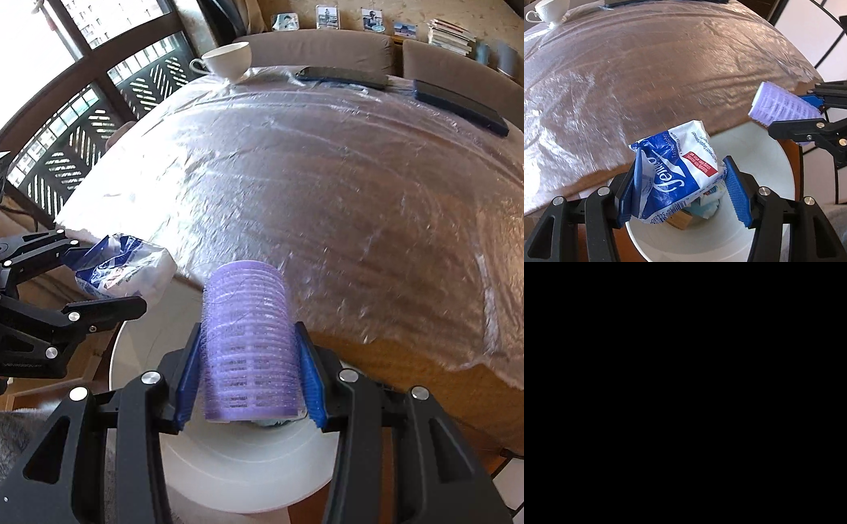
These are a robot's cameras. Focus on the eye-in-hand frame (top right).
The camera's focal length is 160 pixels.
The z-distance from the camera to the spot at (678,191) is 0.098m.
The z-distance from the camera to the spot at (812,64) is 0.779m.
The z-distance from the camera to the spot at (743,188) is 0.085m.
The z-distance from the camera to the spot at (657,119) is 0.158m.
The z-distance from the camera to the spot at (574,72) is 0.165m.
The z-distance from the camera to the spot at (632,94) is 0.165m.
